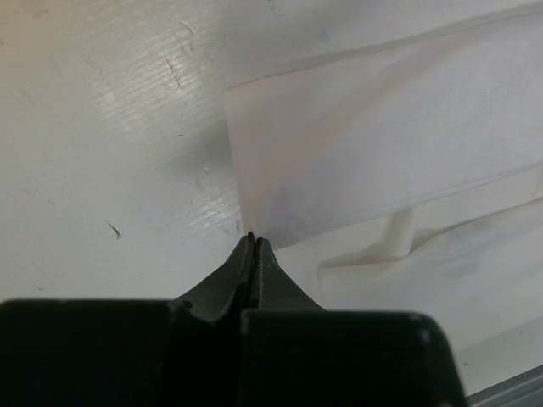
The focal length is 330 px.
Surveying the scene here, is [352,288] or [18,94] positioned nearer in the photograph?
[18,94]

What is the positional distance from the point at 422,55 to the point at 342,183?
0.284 ft

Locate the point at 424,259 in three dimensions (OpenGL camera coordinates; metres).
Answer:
(0.116, -0.040, -0.248)

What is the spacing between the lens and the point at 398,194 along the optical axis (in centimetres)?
21.7

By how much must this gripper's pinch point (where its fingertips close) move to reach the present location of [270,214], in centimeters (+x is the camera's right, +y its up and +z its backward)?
(0.6, 1.2, -6.6)

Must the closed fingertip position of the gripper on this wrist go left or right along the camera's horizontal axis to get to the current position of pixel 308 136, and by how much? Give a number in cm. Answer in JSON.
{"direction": "right", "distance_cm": 2.9}

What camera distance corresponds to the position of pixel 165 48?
0.178 meters

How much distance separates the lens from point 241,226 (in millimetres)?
223

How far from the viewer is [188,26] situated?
17.5 centimetres

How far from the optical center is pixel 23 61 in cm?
17.3

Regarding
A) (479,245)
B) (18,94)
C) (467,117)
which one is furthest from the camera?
(479,245)

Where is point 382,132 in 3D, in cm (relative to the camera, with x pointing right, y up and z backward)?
(6.8, 4.4, -20.0)

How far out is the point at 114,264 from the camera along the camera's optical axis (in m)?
0.223

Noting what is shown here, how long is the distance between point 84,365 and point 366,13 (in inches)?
8.16

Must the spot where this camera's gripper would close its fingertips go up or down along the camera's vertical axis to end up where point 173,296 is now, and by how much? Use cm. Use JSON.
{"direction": "down", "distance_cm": 4.8}

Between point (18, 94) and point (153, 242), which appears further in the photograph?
point (153, 242)

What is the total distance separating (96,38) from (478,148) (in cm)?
23.2

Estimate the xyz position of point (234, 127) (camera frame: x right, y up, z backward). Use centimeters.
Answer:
(-2.1, 4.6, -19.7)

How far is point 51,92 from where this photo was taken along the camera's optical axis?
18.0 cm

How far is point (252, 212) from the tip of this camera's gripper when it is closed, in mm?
68

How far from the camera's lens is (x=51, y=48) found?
0.565 feet

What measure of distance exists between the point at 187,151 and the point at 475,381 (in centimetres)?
33.7

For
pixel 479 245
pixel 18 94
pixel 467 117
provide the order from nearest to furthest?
pixel 18 94 < pixel 467 117 < pixel 479 245

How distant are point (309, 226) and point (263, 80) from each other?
0.316 feet

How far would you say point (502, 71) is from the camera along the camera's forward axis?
0.634 feet

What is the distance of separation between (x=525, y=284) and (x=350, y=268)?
0.504 ft

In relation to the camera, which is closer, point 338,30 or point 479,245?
point 338,30
